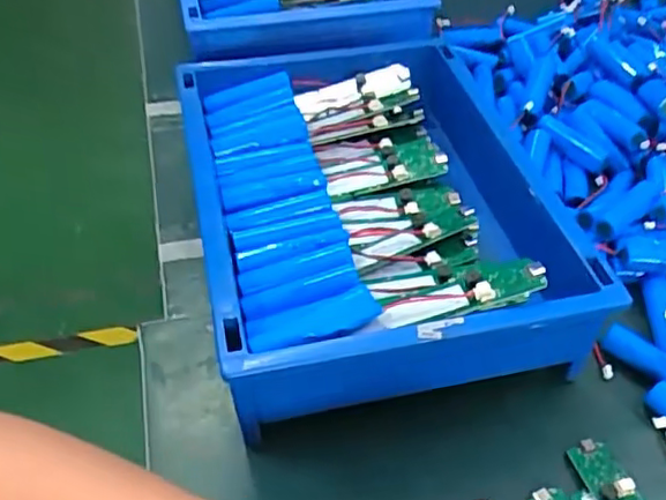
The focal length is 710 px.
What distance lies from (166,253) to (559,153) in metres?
0.320

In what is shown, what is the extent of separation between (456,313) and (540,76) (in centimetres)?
35.0

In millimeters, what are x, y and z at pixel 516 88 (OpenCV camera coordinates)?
(168, -144, 648)

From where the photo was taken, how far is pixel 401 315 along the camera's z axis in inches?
14.30

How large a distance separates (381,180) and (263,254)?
10.6 centimetres

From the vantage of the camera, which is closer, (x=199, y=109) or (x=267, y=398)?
(x=267, y=398)

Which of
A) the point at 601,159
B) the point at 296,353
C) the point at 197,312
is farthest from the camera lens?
the point at 601,159

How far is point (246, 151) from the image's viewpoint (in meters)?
0.503

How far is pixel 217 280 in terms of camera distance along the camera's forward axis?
38.9cm

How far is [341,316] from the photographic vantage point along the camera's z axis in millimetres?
360

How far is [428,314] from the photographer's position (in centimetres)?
36.1

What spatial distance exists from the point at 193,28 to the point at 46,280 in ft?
4.316

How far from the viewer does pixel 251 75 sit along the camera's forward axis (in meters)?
0.558

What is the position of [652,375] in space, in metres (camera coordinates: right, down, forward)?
(0.198, 0.078, 0.417)

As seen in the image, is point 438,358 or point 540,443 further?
point 540,443

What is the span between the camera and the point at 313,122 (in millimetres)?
541

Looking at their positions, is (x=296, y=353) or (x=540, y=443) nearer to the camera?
(x=296, y=353)

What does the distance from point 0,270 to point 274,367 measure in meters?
1.677

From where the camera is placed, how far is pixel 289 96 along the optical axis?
545mm

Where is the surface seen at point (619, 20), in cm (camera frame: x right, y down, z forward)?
(28.0, -22.0, 69.4)

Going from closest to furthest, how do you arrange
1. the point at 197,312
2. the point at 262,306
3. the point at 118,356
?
the point at 262,306 < the point at 197,312 < the point at 118,356

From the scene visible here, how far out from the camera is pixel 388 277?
42.7cm

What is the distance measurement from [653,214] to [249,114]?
30.1 centimetres
